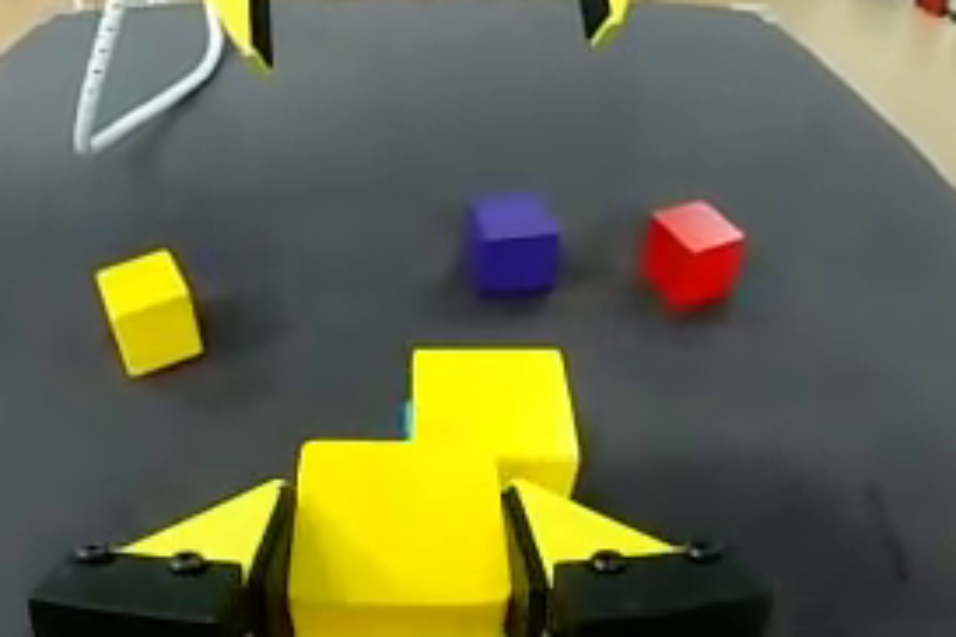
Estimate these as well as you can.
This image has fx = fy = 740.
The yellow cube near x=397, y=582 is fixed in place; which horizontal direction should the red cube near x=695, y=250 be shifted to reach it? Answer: left
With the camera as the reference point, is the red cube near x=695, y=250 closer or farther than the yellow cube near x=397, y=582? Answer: farther
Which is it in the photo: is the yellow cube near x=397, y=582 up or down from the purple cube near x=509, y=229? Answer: down
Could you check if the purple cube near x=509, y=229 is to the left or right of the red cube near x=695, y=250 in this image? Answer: left
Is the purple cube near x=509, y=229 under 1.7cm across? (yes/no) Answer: no
